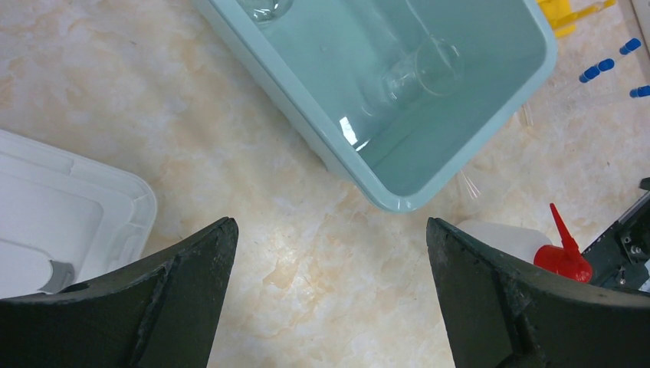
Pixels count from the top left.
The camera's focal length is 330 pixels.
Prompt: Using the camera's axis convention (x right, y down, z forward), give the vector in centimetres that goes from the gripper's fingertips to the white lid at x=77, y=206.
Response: (-22.7, 0.1, 14.6)

